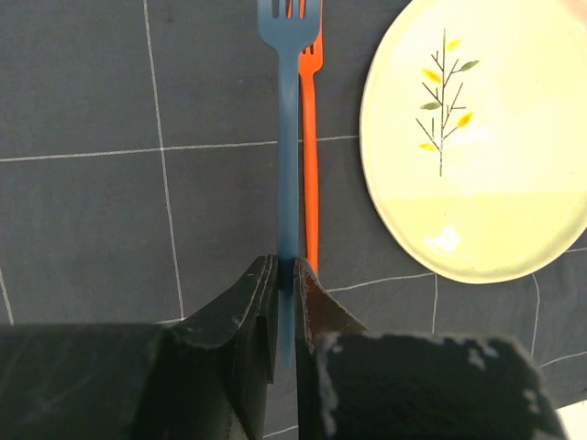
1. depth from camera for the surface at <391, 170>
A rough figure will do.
roughly 23 cm
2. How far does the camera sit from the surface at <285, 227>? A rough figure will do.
roughly 14 cm
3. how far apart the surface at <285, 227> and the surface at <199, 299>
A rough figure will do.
roughly 10 cm
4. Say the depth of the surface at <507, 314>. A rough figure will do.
roughly 28 cm
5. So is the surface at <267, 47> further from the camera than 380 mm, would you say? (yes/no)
no
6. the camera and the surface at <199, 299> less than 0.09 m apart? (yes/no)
no
